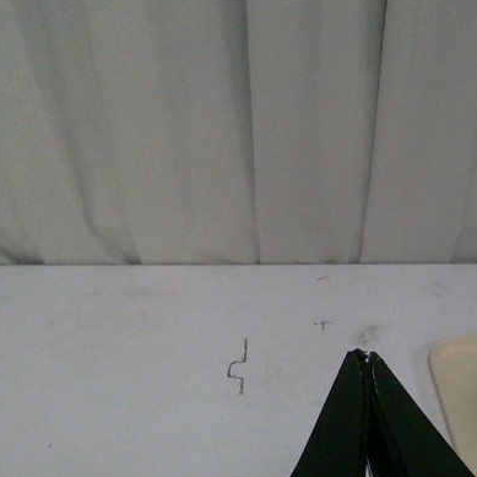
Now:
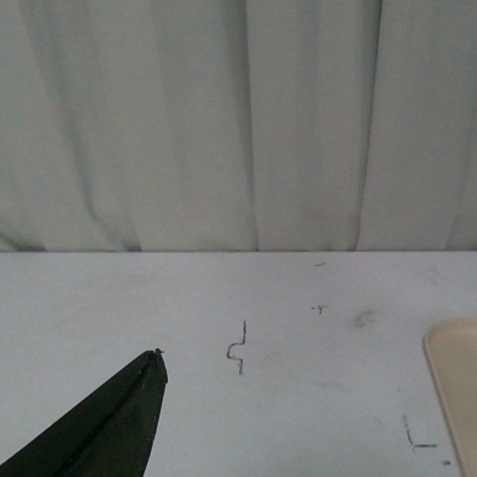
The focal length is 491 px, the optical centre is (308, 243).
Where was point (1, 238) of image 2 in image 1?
out of view
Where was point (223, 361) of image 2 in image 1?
[224, 380]
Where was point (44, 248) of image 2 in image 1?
[43, 261]
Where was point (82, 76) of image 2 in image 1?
[80, 88]
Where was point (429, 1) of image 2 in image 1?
[434, 12]
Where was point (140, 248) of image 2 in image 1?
[139, 261]
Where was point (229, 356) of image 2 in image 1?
[230, 375]
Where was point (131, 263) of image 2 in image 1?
[131, 276]
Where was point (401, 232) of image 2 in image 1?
[405, 244]
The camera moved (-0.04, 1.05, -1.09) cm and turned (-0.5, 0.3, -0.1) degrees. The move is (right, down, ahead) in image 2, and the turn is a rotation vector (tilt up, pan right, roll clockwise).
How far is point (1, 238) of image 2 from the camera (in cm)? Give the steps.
In image 1: out of view, so can't triangulate
Depth ≈ 59.2 cm
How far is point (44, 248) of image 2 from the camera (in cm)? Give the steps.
In image 1: (43, 261)
Lens distortion: small
Corrected for the turn = (43, 261) rotated by (0.5, -0.3, 0.1) degrees = (40, 256)
Parallax in y = 256 − 248 = 8 px, too small to triangulate
Depth ≈ 60.1 cm
